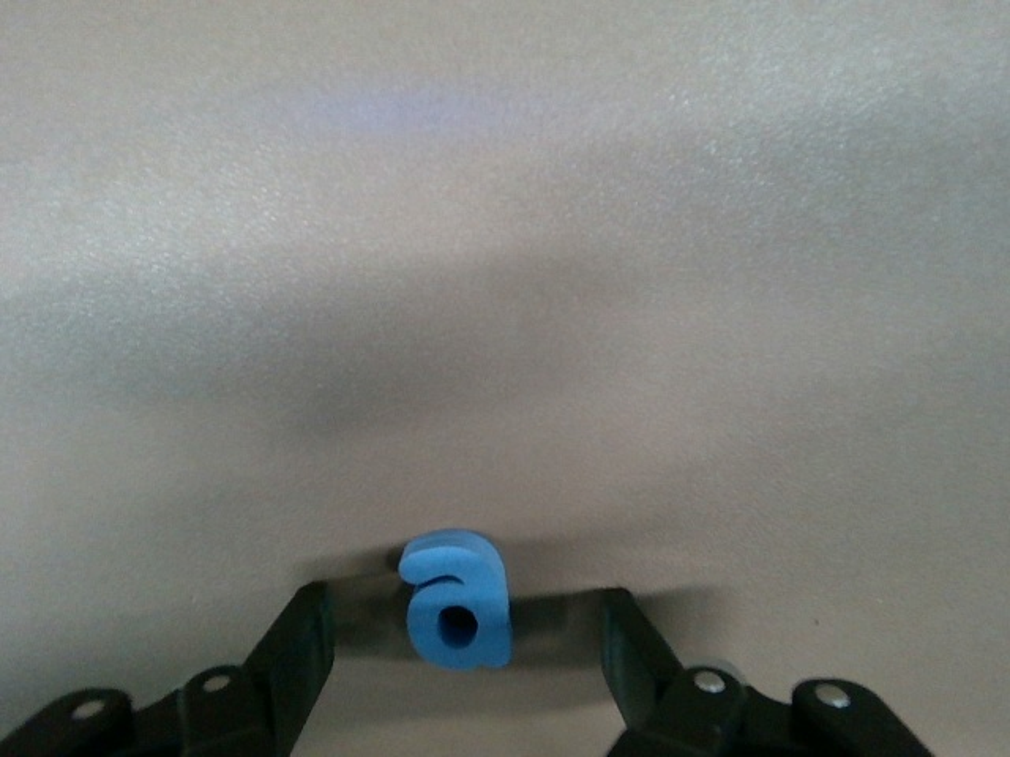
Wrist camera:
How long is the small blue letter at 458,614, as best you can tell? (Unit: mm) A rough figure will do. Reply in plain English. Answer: 34 mm, roughly.
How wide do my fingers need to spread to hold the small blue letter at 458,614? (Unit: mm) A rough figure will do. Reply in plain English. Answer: Something like 23 mm.
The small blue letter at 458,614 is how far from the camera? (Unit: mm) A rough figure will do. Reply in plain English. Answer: That's 148 mm.
